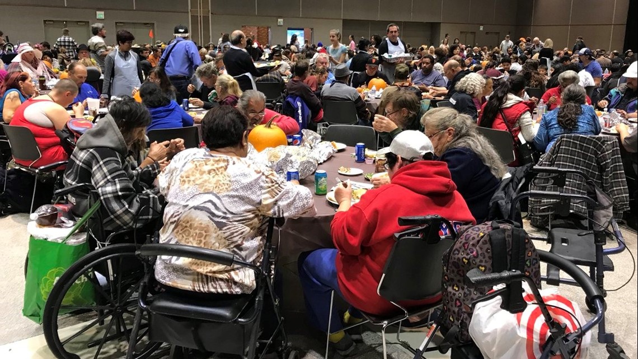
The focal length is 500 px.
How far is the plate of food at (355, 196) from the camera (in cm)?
257.4
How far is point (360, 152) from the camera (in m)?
3.355
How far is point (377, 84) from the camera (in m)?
7.551
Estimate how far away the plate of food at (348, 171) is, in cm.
305.3
